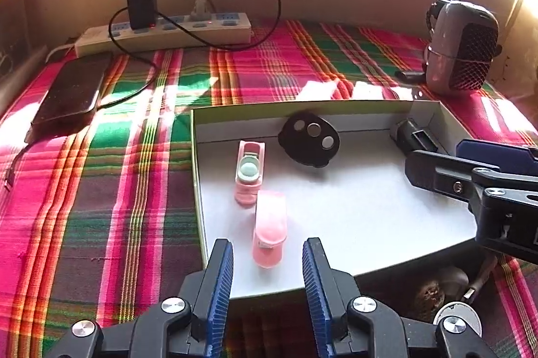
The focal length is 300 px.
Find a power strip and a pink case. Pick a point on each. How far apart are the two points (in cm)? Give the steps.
Power strip: pixel (226, 29), depth ~ 37.0 cm
Pink case: pixel (270, 232), depth ~ 16.0 cm
Difference across the image ~ 22.9 cm
Depth difference = 37.0 - 16.0 = 21.0 cm
Total distance = sqrt(difference across the image**2 + depth difference**2) = sqrt(22.9**2 + 21.0**2) = 31.1 cm
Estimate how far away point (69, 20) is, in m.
0.395
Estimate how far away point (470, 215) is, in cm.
20.8
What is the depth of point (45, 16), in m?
0.372
